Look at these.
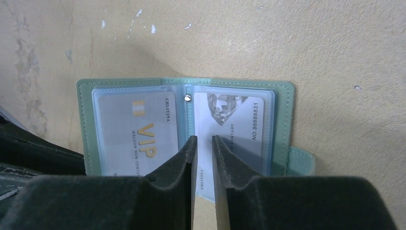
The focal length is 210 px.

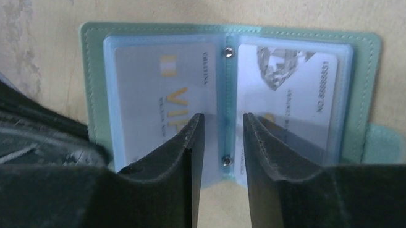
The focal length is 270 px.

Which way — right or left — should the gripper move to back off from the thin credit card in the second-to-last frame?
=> Right.
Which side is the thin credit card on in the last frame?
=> Right.
